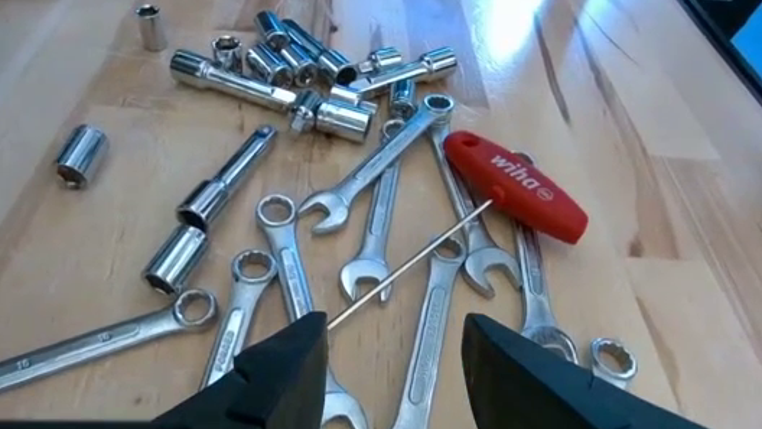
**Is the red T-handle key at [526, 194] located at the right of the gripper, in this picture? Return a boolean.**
true

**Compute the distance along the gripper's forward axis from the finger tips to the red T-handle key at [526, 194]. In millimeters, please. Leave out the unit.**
110

